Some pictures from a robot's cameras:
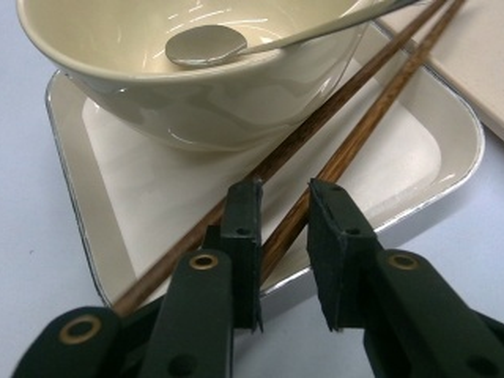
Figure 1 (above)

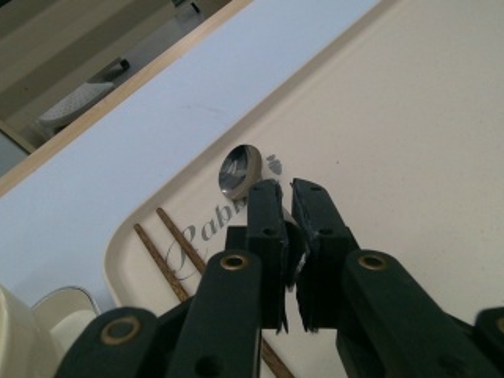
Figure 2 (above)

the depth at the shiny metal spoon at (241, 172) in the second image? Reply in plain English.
Looks like 212 millimetres.
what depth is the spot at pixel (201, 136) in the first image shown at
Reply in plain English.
It's about 110 millimetres away.
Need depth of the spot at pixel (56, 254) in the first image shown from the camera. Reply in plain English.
Maybe 135 millimetres.
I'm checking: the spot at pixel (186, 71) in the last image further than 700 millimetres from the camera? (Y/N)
N
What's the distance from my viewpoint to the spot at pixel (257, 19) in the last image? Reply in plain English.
Looks like 372 millimetres.
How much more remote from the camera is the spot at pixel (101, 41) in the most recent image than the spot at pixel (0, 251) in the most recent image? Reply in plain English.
The spot at pixel (101, 41) in the most recent image sits 935 millimetres further back.
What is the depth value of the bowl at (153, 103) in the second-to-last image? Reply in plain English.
It's 92 millimetres away.
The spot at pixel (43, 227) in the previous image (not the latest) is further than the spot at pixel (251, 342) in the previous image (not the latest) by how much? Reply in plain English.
The spot at pixel (43, 227) in the previous image (not the latest) is farther by 28 millimetres.
